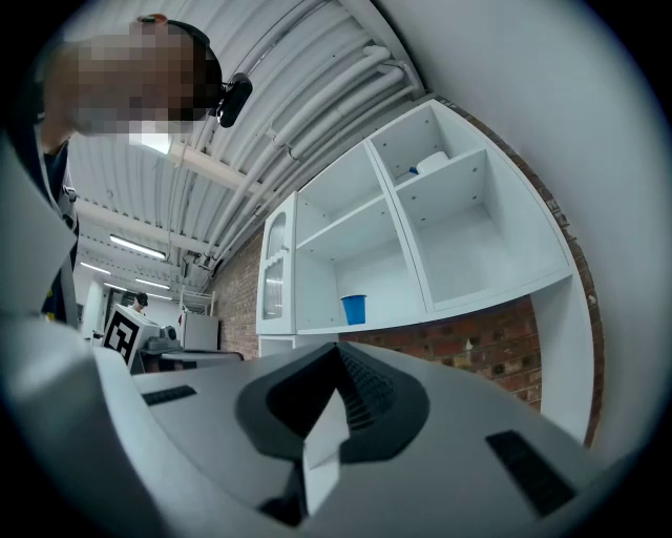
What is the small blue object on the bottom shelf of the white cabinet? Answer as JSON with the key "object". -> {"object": "cup"}
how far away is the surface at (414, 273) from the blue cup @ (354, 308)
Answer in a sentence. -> The distance separating the blue cup @ (354, 308) and the surface at (414, 273) is roughly 0.18 meters.
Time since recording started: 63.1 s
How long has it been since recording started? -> 63.1 seconds
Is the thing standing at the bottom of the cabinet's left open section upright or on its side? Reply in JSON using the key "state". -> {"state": "upright"}
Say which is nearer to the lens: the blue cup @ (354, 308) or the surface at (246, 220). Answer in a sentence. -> Of the blue cup @ (354, 308) and the surface at (246, 220), the shallower in depth is the blue cup @ (354, 308).
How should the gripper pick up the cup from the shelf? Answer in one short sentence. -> Grip it gently around its sides and lift it clear of the shelf before pulling it out.
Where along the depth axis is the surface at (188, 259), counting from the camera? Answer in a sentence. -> Seen from the camera, the surface at (188, 259) lies at a depth of 2.79 meters.
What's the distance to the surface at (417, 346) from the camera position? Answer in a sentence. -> The depth of the surface at (417, 346) is 0.52 meters.
